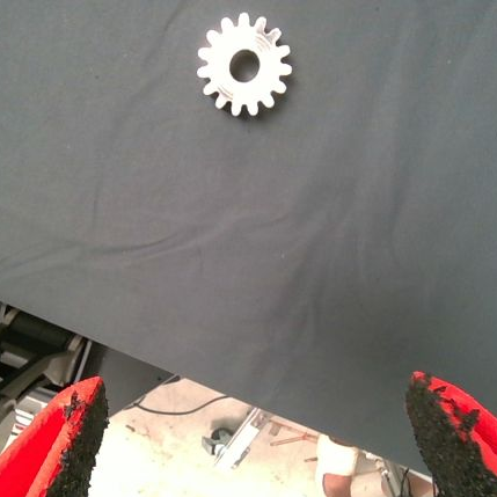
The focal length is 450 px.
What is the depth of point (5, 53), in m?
0.27
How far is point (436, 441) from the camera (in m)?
0.08
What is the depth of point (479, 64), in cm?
25.8
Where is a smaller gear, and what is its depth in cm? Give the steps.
Position in the image: (239, 39)
Endpoints: (205, 64), (287, 64)
Span in the image = 287 - 205 = 82 px
Physical span ≈ 4.7 cm
Distance from the camera = focal length · physical span / span in the image = 450 · 4.7 / 82 = 25.8 cm
